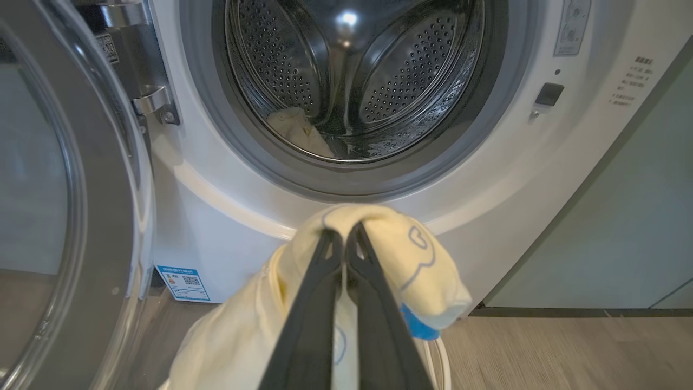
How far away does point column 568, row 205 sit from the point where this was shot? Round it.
35 cm
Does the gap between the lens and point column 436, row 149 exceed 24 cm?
yes
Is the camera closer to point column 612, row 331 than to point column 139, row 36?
no
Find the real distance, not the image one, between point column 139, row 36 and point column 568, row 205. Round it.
53 cm
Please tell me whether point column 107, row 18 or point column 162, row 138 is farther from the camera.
point column 162, row 138
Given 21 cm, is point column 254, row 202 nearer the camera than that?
no
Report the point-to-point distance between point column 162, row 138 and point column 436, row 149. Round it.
33 cm
